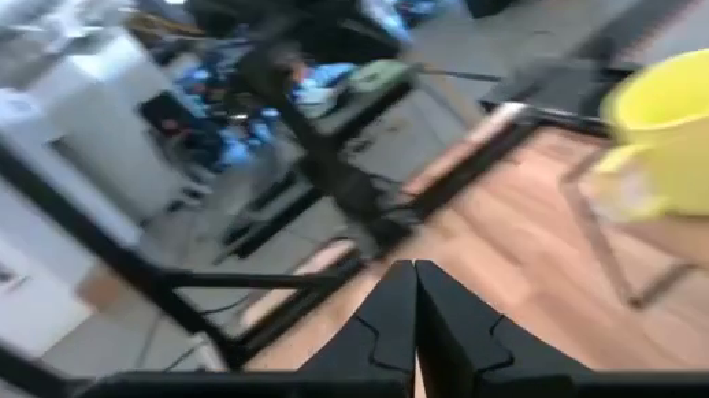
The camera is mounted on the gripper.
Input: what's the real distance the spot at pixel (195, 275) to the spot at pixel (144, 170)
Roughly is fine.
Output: 5.1 m
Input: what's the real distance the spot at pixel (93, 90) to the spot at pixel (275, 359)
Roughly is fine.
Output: 5.2 m
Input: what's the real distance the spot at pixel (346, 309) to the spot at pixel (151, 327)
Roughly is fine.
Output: 3.7 m
